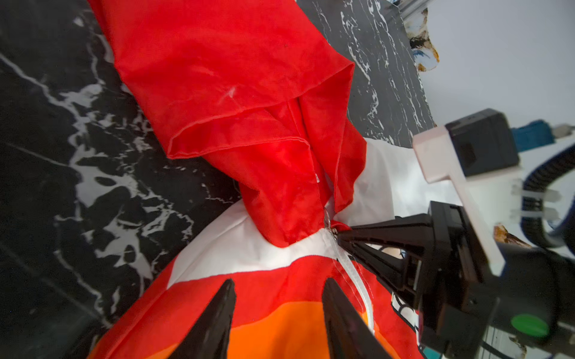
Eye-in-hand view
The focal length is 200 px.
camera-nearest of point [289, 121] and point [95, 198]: Point [95, 198].
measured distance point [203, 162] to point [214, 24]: 9 cm.
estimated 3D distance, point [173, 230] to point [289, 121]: 12 cm.
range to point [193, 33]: 13 cm.
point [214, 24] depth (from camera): 13 cm.
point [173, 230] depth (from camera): 13 cm.
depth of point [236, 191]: 16 cm.
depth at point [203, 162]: 15 cm.
